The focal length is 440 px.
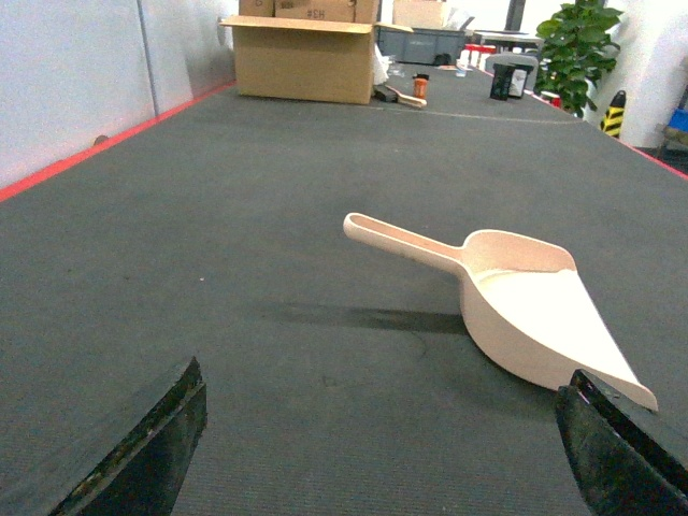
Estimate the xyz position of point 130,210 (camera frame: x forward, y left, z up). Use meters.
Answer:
(0.649, 0.338, 0.087)

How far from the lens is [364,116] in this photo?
131.4 cm

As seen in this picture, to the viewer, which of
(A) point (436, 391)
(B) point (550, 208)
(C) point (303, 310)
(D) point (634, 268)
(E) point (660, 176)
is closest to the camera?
(A) point (436, 391)

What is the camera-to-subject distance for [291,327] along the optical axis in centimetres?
43.2

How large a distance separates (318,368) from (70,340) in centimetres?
23.3

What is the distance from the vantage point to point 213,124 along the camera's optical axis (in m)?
1.129

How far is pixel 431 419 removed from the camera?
0.344 metres

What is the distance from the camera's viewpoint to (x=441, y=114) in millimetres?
1401

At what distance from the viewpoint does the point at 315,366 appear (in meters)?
0.387

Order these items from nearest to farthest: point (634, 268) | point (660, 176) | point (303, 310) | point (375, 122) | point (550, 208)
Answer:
point (303, 310)
point (634, 268)
point (550, 208)
point (660, 176)
point (375, 122)

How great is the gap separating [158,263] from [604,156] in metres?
1.051

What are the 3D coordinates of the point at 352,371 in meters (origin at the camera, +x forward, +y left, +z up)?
(0.384, 0.002, -0.092)

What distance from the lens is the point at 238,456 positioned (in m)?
0.307

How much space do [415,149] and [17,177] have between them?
789 mm

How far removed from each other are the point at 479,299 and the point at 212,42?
1549 millimetres

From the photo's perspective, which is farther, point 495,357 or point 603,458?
point 495,357

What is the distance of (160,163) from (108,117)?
273mm

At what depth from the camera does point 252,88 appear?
1.452 m

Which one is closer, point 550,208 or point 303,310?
point 303,310

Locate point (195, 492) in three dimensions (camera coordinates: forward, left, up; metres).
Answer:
(0.283, 0.105, -0.149)

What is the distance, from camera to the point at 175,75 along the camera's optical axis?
128.4 cm

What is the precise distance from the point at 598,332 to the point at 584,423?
0.405 metres

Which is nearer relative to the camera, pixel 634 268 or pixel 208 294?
pixel 208 294
